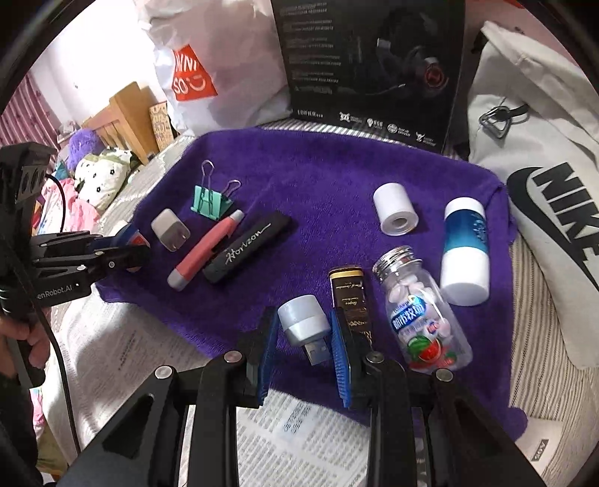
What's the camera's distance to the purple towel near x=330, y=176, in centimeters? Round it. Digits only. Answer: 21
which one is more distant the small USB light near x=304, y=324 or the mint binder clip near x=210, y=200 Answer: mint binder clip
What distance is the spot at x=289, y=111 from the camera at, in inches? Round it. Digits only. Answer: 11
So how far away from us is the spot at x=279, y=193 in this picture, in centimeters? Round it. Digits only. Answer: 21
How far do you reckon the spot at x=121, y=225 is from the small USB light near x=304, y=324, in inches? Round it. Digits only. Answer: 11
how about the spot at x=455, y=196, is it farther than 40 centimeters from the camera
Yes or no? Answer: No.
